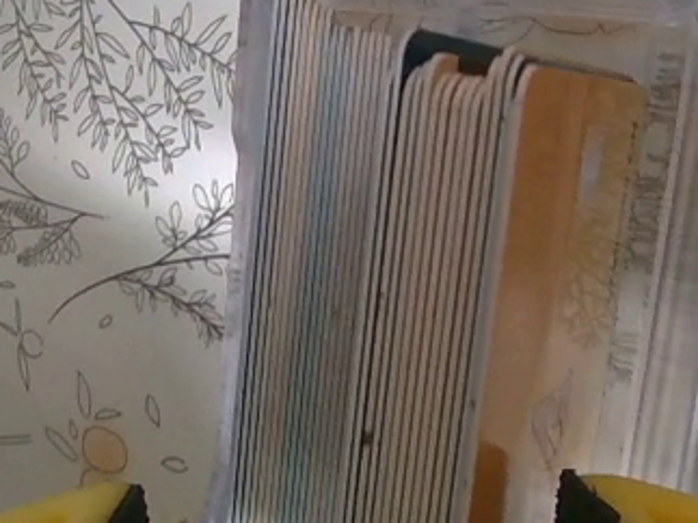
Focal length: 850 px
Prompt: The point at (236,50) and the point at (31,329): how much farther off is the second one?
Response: Approximately 1.4 inches

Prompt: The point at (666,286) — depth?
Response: Approximately 5.4 inches

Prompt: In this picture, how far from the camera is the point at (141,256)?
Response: Approximately 7.1 inches

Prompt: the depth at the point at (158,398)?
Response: Approximately 7.3 inches

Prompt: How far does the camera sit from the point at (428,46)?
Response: Approximately 4.0 inches

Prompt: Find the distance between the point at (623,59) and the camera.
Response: Approximately 5.2 inches

